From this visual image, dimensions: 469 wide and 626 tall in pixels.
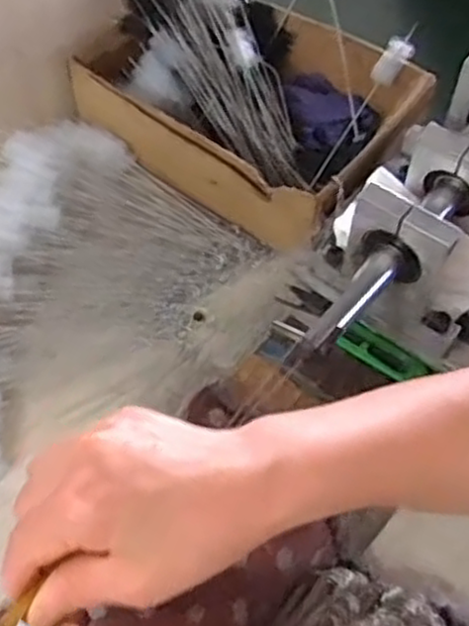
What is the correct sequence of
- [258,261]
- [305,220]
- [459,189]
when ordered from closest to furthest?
[459,189] → [305,220] → [258,261]

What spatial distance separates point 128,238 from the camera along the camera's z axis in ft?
2.035

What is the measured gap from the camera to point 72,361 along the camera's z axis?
57.6cm

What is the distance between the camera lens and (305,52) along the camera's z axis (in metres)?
0.703

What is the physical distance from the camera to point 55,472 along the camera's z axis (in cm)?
31.2

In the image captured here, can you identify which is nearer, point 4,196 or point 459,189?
point 459,189

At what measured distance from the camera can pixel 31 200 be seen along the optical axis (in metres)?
0.601

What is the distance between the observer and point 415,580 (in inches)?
19.73

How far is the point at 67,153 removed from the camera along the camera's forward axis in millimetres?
629

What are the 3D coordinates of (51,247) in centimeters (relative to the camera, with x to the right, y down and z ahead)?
(-15.3, -5.6, 59.7)

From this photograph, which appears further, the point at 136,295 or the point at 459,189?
the point at 136,295

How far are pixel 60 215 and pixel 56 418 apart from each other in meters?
0.170

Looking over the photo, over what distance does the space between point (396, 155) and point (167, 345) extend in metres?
0.238

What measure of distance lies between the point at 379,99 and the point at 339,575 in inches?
16.02

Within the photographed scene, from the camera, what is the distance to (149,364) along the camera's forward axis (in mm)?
578

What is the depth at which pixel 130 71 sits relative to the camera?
0.683 metres

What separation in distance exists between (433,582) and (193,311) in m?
0.254

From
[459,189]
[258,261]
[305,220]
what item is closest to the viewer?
[459,189]

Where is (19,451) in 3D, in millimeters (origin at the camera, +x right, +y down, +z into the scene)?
(-162, 101, 547)

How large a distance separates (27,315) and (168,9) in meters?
0.312

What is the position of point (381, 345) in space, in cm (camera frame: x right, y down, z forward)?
(10.0, 1.9, 53.5)

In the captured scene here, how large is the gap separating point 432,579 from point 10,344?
33.2 cm

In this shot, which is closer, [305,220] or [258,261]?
[305,220]
